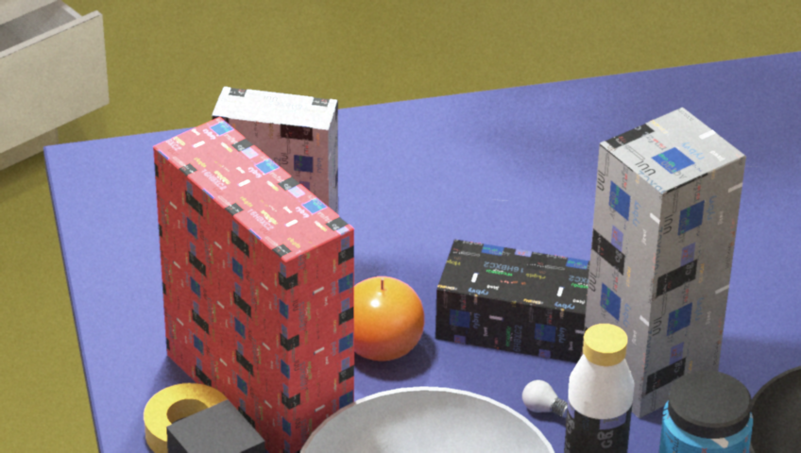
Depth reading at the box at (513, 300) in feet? 6
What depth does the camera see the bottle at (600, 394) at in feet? 6
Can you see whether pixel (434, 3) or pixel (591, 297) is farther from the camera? pixel (434, 3)
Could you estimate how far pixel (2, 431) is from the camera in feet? 9
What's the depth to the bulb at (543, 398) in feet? 6
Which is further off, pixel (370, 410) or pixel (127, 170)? pixel (127, 170)
